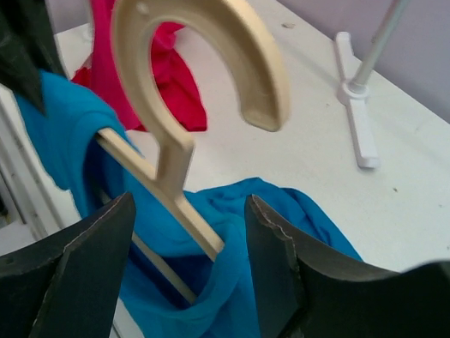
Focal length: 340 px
Under 5 cm from my fingertips to the blue cloth @ [75, 152]? Reply YES or NO.

NO

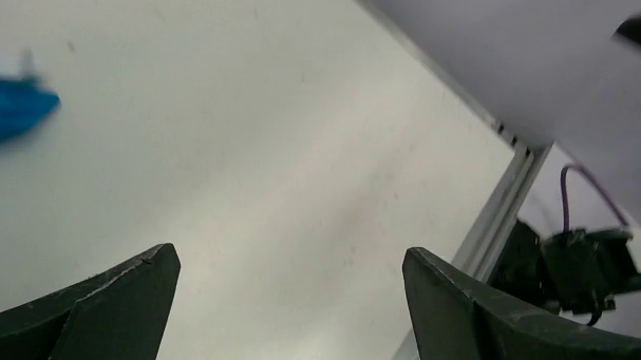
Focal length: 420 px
Under 21 cm from my fingertips to the blue cloth @ [10, 109]? Reply YES or NO.

NO

